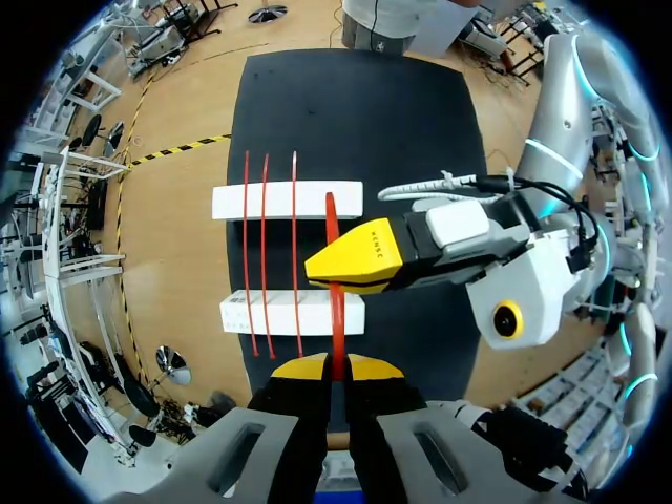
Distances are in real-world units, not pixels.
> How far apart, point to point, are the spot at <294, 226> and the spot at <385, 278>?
0.286 m
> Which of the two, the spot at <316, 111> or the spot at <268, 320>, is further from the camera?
the spot at <316, 111>
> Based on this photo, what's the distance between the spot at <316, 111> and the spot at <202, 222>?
1.104 m
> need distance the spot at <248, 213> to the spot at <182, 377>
1.785 m
